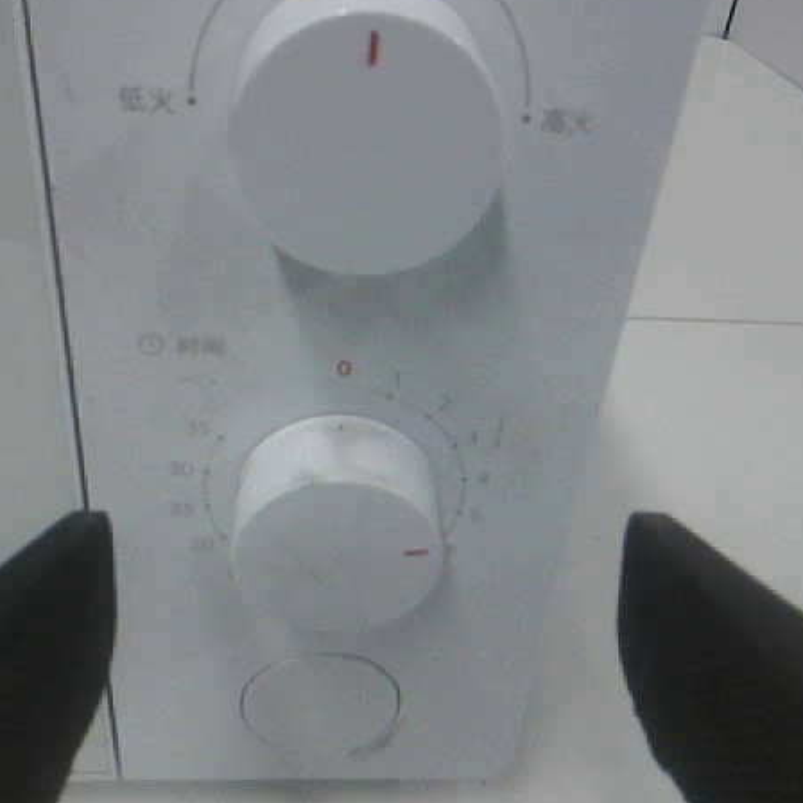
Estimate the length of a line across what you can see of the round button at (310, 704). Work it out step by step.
Actual size ≈ 3.5 cm
Opposite edges: (243, 697), (398, 714)
Apparent size = sqrt((398 - 243)^2 + (714 - 697)^2) = 156 px
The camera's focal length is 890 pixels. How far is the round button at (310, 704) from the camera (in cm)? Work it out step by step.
Depth = focal length * actual size / apparent size = 890 * 3.5 / 156 = 20.0 cm
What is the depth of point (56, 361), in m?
0.151
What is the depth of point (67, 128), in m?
0.130
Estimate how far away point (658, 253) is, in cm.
51.8
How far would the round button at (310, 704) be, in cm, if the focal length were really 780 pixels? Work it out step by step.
Depth = focal length * actual size / apparent size = 780 * 3.5 / 156 = 17.5 cm
